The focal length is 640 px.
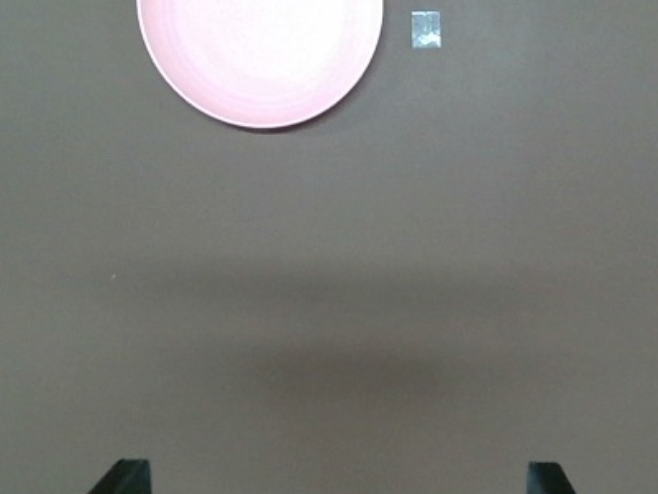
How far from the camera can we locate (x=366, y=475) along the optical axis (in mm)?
599

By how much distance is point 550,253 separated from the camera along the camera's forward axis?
1.821 ft

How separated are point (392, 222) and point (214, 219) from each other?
0.515 ft

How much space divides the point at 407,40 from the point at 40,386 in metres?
0.45

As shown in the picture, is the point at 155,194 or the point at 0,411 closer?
the point at 155,194

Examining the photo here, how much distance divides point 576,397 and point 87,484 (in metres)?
0.47

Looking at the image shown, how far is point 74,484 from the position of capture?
0.62 m

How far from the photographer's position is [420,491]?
0.60 m

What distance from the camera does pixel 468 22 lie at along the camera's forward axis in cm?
52.8

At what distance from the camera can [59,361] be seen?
0.60 meters

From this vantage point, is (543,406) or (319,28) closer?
(319,28)

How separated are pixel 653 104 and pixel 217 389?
466 mm

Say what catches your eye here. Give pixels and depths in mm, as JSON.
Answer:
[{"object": "pink plate", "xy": [261, 0], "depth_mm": 531}, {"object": "small pale tag", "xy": [427, 30], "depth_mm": 531}]

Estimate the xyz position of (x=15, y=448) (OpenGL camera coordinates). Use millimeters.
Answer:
(-290, -188, -617)

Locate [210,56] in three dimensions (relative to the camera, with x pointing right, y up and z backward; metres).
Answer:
(-0.098, 0.160, -0.540)

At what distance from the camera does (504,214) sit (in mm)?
552

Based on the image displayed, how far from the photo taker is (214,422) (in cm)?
60.0

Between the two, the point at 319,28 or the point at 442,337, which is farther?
the point at 442,337
